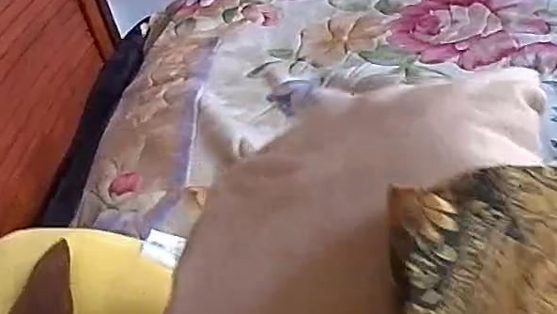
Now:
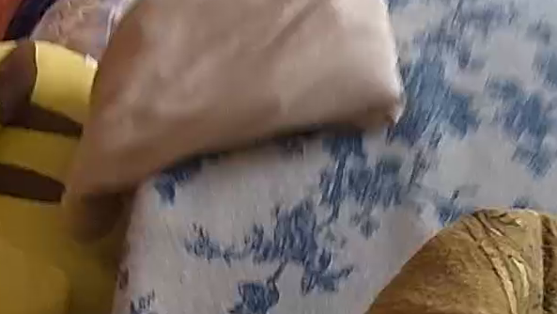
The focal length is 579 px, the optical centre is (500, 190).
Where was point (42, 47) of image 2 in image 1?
[80, 251]
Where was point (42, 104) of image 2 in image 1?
out of view
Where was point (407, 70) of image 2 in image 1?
out of view
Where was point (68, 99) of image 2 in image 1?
out of view
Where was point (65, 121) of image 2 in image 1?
out of view
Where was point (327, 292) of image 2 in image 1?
out of view
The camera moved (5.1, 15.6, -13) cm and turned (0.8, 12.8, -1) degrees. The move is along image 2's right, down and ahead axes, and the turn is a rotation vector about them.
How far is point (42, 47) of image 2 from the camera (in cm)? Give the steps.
Match in image 1: (80, 251)
Lens distortion: too large to triangulate
Depth by eye ≈ 36.2 cm
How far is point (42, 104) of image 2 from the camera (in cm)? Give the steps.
Match in image 1: out of view, so can't triangulate
Depth by eye ≈ 34.2 cm
